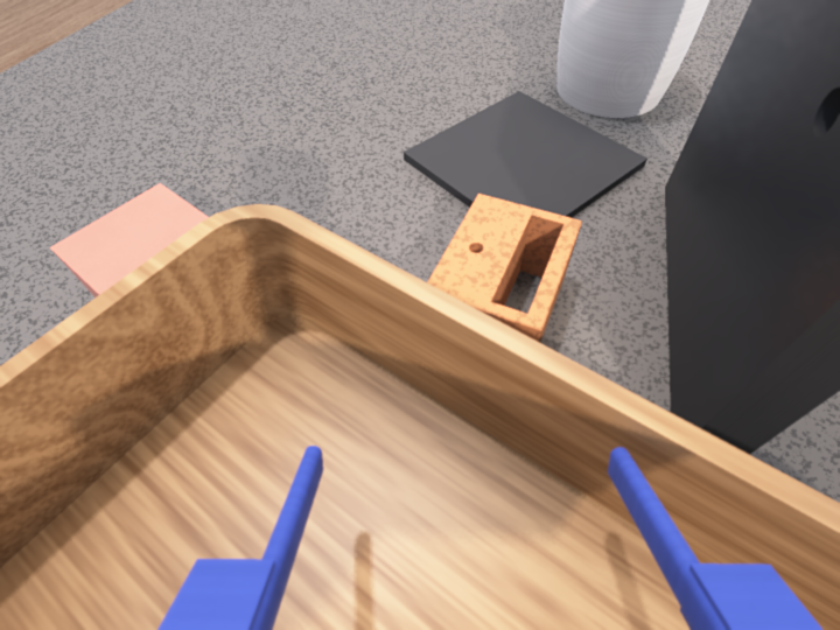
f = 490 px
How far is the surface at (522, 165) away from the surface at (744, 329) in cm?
17
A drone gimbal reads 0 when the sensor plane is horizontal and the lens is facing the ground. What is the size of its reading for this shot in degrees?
36
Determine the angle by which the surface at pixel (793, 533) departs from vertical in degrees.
0
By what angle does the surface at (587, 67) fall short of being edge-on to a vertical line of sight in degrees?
5
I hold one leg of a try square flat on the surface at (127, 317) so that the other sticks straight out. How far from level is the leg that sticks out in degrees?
0
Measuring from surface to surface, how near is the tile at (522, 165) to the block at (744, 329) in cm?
2
